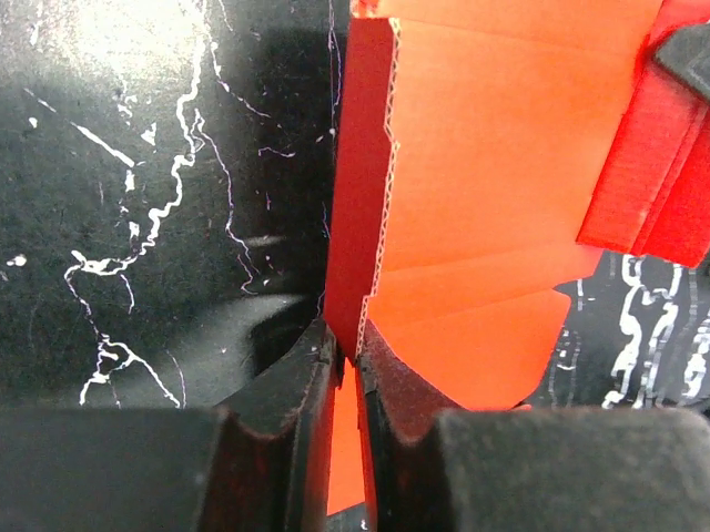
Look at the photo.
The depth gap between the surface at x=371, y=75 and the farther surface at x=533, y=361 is 15.3 centimetres.
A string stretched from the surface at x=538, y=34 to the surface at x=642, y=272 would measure 20.9 centimetres.
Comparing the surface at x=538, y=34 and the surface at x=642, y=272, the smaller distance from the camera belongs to the surface at x=538, y=34.
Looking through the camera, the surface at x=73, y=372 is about 15.2 centimetres away.
